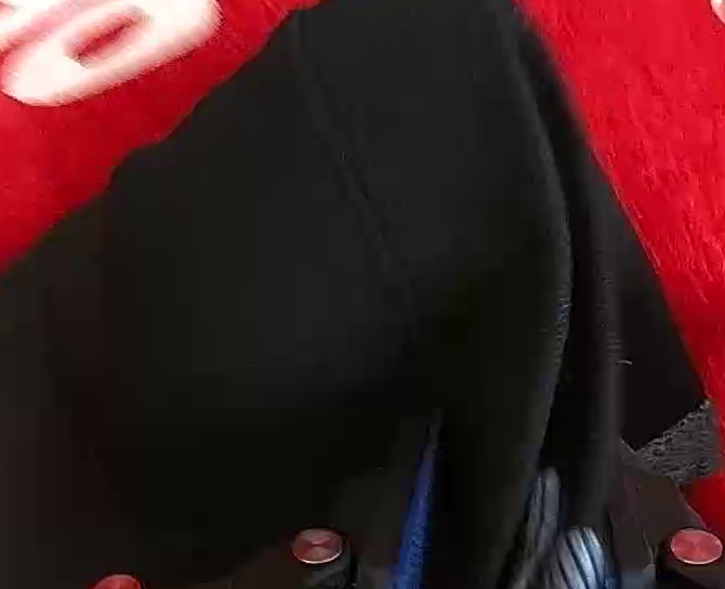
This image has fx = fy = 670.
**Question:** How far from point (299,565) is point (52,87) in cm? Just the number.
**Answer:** 31.4

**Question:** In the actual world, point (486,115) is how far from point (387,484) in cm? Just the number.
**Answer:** 7.1

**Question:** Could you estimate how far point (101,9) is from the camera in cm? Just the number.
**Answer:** 33.1

